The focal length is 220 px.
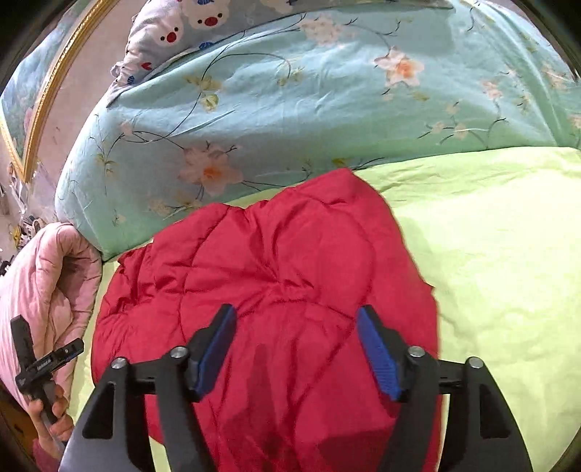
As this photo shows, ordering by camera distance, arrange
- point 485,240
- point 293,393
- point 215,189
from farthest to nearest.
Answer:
point 215,189
point 485,240
point 293,393

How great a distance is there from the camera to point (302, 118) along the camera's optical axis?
0.26m

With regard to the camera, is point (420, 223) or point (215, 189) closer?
point (420, 223)

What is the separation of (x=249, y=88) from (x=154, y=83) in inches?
6.30

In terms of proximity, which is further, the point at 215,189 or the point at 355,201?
the point at 215,189

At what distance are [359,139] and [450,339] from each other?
0.27 metres

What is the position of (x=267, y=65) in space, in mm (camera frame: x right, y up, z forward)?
(-35, 240, 221)

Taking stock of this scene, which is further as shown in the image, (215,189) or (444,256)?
(215,189)

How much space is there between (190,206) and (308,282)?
12.34 inches

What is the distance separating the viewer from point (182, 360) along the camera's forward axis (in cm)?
6.7

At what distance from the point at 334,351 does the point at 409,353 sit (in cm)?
7.2

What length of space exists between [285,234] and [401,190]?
0.18 metres

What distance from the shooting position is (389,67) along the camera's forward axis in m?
0.21

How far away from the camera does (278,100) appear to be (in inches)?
9.68

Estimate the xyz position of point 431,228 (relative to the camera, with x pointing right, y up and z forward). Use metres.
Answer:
(0.164, 0.024, 0.231)

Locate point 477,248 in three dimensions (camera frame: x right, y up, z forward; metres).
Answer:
(0.203, -0.001, 0.187)

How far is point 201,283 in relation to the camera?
8.01 inches

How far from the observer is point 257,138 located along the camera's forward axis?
276 millimetres

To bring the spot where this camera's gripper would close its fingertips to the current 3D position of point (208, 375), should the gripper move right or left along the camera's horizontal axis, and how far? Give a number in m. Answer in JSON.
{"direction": "left", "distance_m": 0.033}

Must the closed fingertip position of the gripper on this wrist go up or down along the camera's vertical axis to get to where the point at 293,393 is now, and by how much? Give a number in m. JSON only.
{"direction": "down", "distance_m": 0.060}

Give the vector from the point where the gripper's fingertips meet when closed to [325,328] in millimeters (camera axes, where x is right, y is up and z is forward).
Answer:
(21, -19, 19)

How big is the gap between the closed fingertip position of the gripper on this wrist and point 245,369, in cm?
6.8

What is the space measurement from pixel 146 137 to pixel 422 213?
1.392ft

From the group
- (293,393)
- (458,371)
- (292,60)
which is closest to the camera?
(458,371)

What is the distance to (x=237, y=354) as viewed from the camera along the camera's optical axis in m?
0.16

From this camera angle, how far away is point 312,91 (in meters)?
0.24

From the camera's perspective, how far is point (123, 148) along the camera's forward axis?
28.3 centimetres
